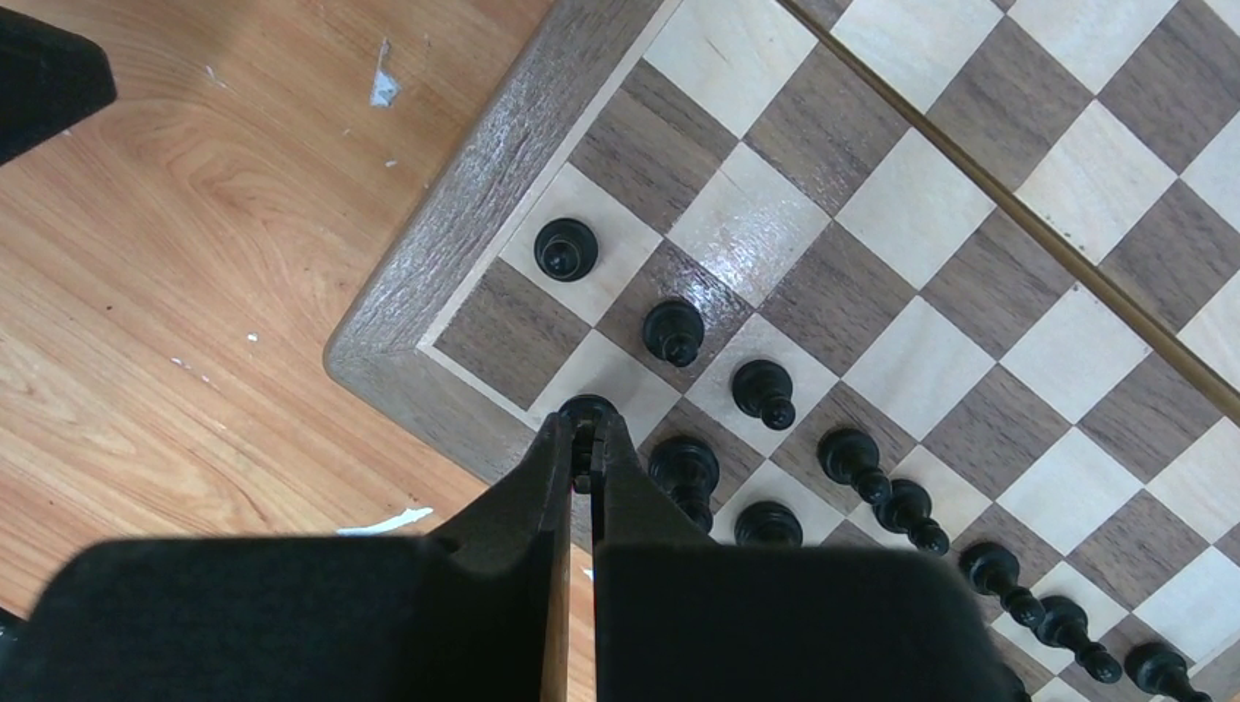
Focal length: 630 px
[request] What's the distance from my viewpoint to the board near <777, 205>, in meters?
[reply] 0.157
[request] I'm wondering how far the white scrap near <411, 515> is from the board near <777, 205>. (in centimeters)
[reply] 15.1
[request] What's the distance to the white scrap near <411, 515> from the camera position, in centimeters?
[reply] 20.9
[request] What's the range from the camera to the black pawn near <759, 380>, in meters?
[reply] 0.164
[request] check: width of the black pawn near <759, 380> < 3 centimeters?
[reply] yes
